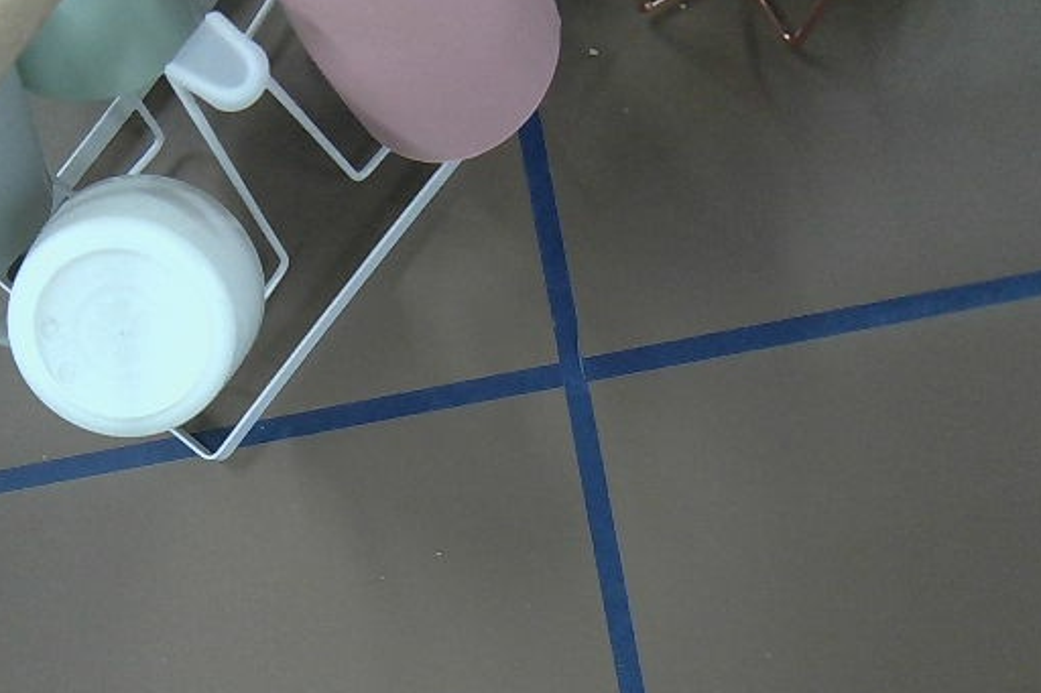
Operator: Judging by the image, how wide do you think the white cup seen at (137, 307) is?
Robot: Close to 2.3 inches.
